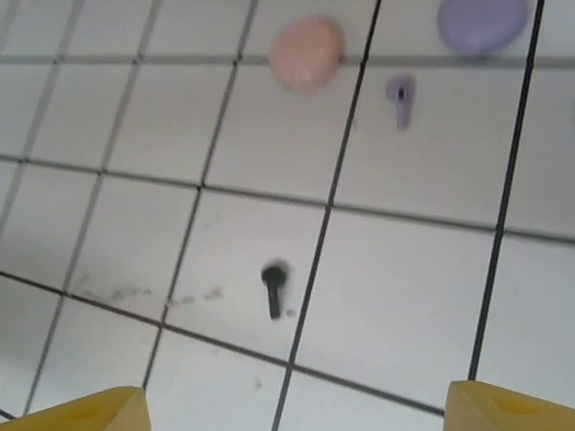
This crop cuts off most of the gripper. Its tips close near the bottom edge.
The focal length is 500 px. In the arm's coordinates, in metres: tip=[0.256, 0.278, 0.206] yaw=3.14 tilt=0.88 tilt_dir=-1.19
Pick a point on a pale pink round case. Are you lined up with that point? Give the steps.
Pale pink round case: at (307, 50)
Going straight down, the gripper lands at: (449, 398)
Error right in the picture ~ -0.060 m
Error up in the picture ~ 0.218 m
Picture right, in the arm's axes = (cos(yaw), sin(yaw)) = (cos(3.14), sin(3.14)) = (-1.000, 0.002)
Picture up, in the arm's axes = (-sin(yaw), cos(yaw)) = (-0.002, -1.000)
Move = error right * picture right + error up * picture up = -0.060 * (-1.000, 0.002) + 0.218 * (-0.002, -1.000) = (0.060, -0.218) m
Goal = tip + move = (0.256, 0.278) + (0.060, -0.218) = (0.316, 0.060) m
Length of the move = sqrt(0.060**2 + (-0.218)**2) = 0.226 m
Lined up (within 0.02 m)? 0.226 >= 0.02, so no
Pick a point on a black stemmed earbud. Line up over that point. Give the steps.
Black stemmed earbud: at (275, 286)
Going straight down, the gripper lands at: (449, 398)
Error right in the picture ~ -0.094 m
Error up in the picture ~ 0.067 m
Picture right, in the arm's axes = (cos(yaw), sin(yaw)) = (cos(3.14), sin(3.14)) = (-1.000, 0.002)
Picture up, in the arm's axes = (-sin(yaw), cos(yaw)) = (-0.002, -1.000)
Move = error right * picture right + error up * picture up = -0.094 * (-1.000, 0.002) + 0.067 * (-0.002, -1.000) = (0.094, -0.067) m
Goal = tip + move = (0.256, 0.278) + (0.094, -0.067) = (0.350, 0.211) m
Length of the move = sqrt(0.094**2 + (-0.067)**2) = 0.115 m
Lined up before the move (within 0.02 m)? 0.115 >= 0.02, so no
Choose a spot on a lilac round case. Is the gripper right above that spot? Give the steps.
Lilac round case: at (482, 12)
Going straight down, the gripper lands at: (449, 398)
Error right in the picture ~ 0.048 m
Error up in the picture ~ 0.208 m
Picture right, in the arm's axes = (cos(yaw), sin(yaw)) = (cos(3.14), sin(3.14)) = (-1.000, 0.002)
Picture up, in the arm's axes = (-sin(yaw), cos(yaw)) = (-0.002, -1.000)
Move = error right * picture right + error up * picture up = 0.048 * (-1.000, 0.002) + 0.208 * (-0.002, -1.000) = (-0.048, -0.208) m
Goal = tip + move = (0.256, 0.278) + (-0.048, -0.208) = (0.208, 0.070) m
Length of the move = sqrt((-0.048)**2 + (-0.208)**2) = 0.213 m
Lined up (within 0.02 m)? 0.213 >= 0.02, so no
